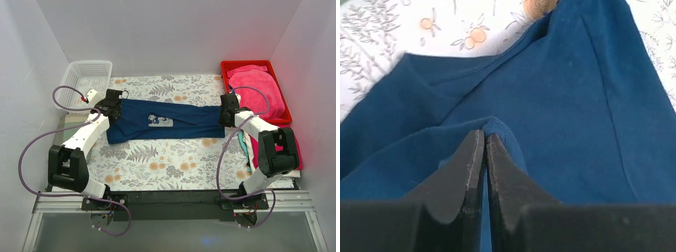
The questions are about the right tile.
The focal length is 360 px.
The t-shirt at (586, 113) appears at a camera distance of 321 millimeters.
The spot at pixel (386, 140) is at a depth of 259 millimeters.
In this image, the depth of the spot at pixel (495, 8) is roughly 292 millimeters.
